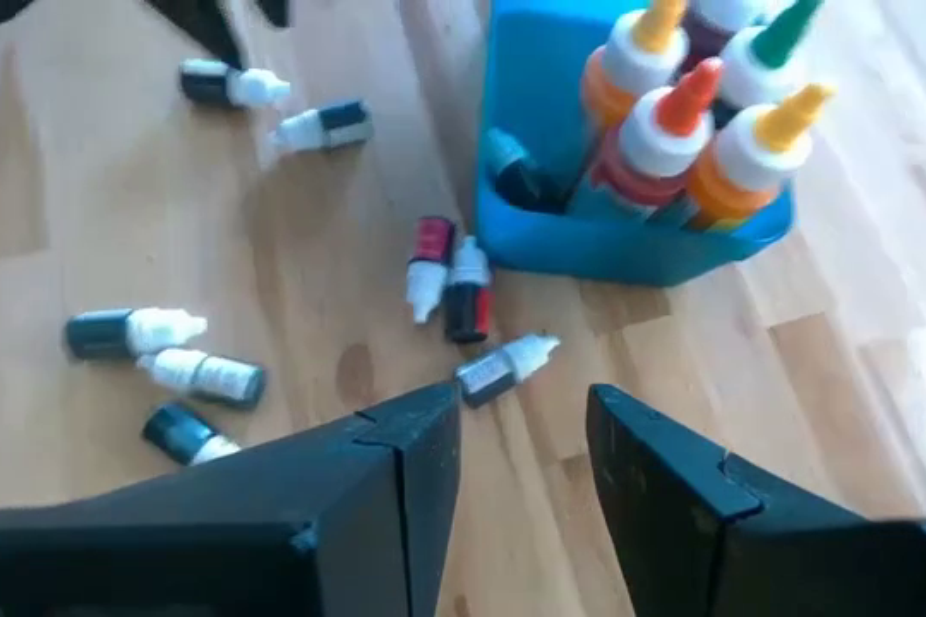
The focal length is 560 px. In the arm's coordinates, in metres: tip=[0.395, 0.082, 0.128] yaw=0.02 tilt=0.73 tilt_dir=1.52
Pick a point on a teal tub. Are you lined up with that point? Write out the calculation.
Teal tub: at (607, 249)
Going straight down, the gripper lands at: (485, 470)
Offset right in the image ≈ 0.049 m
Offset up in the image ≈ 0.084 m
Image right, in the arm's axes = (cos(yaw), sin(yaw)) = (cos(0.02), sin(0.02)) = (1.000, 0.020)
Image up, in the arm's axes = (-sin(yaw), cos(yaw)) = (-0.020, 1.000)
Move = offset right × image right + offset up × image up = 0.049 × (1.000, 0.020) + 0.084 × (-0.020, 1.000) = (0.047, 0.085) m
New position = tip + move = (0.395, 0.082) + (0.047, 0.085) = (0.442, 0.167) m
Length of the move = √(0.047² + 0.085²) = 0.097 m
Lined up (within 0.02 m)? 0.097 ≥ 0.02, so no
